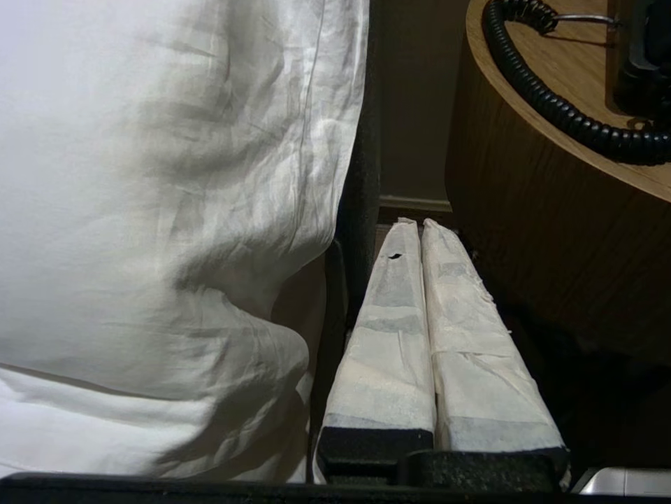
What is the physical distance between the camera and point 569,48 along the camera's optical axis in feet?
1.10

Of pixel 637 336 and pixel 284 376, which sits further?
pixel 637 336

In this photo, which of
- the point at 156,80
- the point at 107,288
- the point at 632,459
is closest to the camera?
the point at 107,288

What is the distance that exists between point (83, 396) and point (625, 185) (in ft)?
0.99

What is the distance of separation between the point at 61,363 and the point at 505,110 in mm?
288

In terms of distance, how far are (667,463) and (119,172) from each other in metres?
0.86

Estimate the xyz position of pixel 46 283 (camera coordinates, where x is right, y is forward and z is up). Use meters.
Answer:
(-0.119, 0.199, -0.013)

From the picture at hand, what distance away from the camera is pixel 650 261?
10.42 inches

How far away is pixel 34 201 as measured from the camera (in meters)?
0.20

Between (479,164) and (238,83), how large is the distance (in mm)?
191

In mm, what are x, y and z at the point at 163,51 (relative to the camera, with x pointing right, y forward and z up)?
(-84, 234, 99)

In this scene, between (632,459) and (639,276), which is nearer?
(639,276)

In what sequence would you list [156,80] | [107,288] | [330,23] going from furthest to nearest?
1. [330,23]
2. [156,80]
3. [107,288]

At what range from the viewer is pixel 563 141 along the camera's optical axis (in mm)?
267

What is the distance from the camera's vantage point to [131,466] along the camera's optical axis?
8.24 inches

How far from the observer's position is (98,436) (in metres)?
0.21

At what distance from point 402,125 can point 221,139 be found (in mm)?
611

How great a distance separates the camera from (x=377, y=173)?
0.70 metres

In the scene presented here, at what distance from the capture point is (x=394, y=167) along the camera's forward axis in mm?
907

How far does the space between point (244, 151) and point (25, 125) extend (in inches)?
3.95

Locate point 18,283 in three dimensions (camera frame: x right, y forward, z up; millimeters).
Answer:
(-130, 198, -13)

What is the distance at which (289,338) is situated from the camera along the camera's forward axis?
293 mm

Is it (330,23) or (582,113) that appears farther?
(330,23)
